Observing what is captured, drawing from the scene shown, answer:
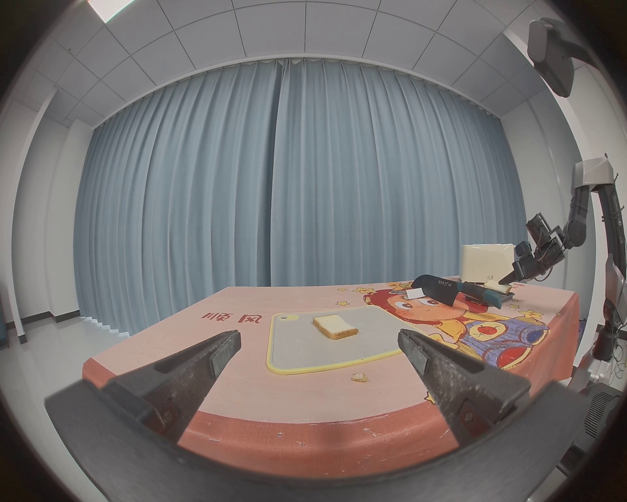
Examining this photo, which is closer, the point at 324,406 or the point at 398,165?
the point at 324,406

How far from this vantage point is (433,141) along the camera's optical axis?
1231mm

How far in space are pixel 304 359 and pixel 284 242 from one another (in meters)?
1.005

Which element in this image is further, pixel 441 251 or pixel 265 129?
pixel 441 251

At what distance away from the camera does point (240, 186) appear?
1.143m

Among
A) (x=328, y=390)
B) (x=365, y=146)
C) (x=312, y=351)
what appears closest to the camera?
(x=328, y=390)

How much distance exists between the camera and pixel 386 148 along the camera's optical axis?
121.1cm

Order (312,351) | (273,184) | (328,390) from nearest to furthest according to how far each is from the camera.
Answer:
(328,390) → (312,351) → (273,184)

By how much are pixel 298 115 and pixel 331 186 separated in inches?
27.09

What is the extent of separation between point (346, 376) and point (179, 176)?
5.511ft

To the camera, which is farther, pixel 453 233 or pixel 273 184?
pixel 453 233

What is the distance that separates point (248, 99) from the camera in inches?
44.40

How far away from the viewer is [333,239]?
117.8 centimetres

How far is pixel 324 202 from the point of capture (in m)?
1.187

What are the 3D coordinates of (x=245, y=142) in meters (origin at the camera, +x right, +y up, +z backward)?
(-0.531, 0.855, -1.145)

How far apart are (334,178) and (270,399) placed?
49.83 inches

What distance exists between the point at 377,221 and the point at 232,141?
1.300m

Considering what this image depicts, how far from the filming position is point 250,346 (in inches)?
9.57

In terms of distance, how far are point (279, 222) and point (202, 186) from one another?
2.288ft

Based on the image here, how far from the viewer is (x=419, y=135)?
1.224 m

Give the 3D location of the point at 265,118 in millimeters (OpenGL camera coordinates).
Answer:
(-388, 1077, -1140)

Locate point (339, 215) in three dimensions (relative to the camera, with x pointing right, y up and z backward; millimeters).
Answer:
(188, 252, -1191)

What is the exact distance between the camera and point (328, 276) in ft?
3.933
